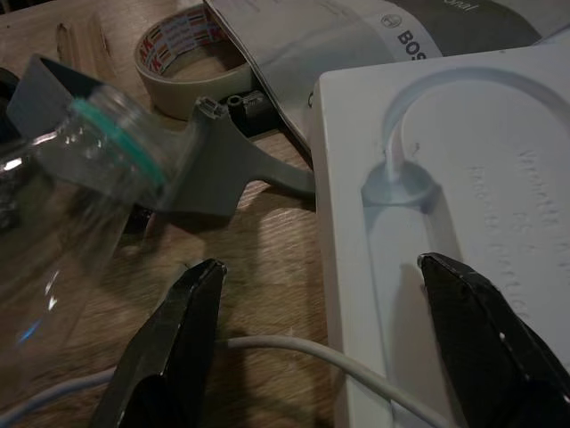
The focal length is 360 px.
1. Say the depth of the surface at (x=339, y=248). Measure in inches.
In this image, the depth of the surface at (x=339, y=248) is roughly 4.3 inches.
2. From this vantage point, how far off is the surface at (x=281, y=108) in inches?
The depth of the surface at (x=281, y=108) is 6.7 inches.
3. Pick the nearer of the surface at (x=295, y=156) and the surface at (x=500, y=221).
Weighing the surface at (x=295, y=156) against the surface at (x=500, y=221) for camera distance, the nearer is the surface at (x=500, y=221).
